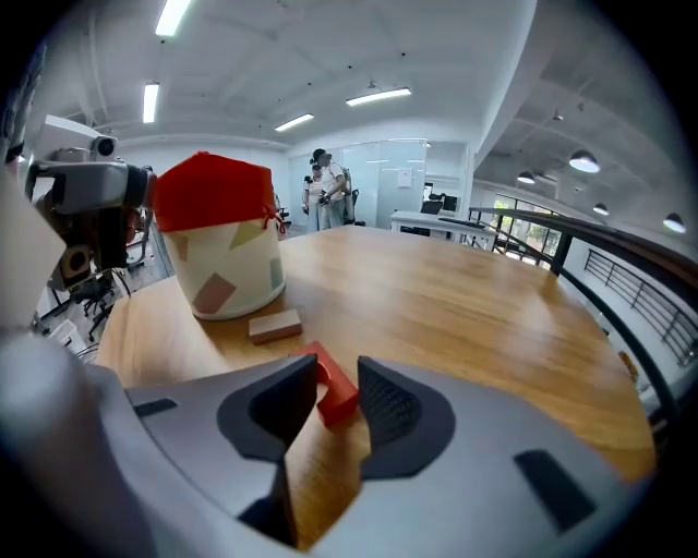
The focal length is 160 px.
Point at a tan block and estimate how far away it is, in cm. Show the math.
Pixel: (275, 324)
Edge pixels: (249, 333), (300, 320)
Apparent size = sqrt((300 - 249)^2 + (333 - 320)^2) = 53 px
Actual size: about 5.9 cm
Distance = focal length * actual size / apparent size = 160 * 5.9 / 53 = 17.8 cm
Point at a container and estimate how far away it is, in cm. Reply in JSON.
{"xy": [224, 256], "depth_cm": 17.0}
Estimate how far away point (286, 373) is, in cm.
7.8
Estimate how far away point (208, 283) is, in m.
0.173
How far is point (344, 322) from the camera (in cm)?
20.8
